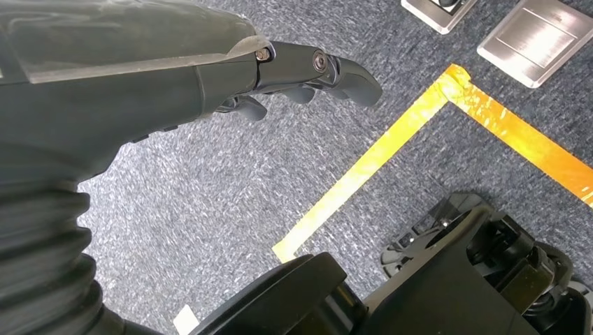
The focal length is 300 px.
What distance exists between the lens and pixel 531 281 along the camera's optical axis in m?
0.135

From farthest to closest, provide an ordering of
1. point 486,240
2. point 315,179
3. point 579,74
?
1. point 315,179
2. point 579,74
3. point 486,240

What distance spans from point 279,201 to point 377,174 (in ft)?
0.631

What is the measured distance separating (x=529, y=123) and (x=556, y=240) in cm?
15.3

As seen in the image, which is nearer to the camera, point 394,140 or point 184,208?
point 394,140

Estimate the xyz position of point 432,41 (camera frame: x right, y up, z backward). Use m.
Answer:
(0.205, 0.187, -0.453)

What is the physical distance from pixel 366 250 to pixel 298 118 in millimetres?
262

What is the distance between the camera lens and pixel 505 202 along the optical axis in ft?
1.319

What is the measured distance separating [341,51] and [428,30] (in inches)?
5.47

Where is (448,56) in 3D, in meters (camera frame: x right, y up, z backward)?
(0.223, 0.161, -0.441)

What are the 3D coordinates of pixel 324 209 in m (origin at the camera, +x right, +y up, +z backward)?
(0.048, -0.076, -0.519)

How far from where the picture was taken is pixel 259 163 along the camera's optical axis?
599mm

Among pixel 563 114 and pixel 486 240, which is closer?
pixel 486 240

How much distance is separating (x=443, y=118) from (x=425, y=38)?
12.7 centimetres

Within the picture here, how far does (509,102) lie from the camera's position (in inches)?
15.90

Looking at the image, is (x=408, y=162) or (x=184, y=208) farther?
(x=184, y=208)

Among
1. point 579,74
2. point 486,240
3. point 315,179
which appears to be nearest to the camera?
point 486,240

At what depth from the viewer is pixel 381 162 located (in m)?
0.480

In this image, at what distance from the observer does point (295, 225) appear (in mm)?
545

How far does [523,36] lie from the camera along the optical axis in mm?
395

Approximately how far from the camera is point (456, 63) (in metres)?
0.436

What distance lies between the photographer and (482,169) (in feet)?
1.367

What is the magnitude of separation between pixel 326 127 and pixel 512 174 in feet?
0.930
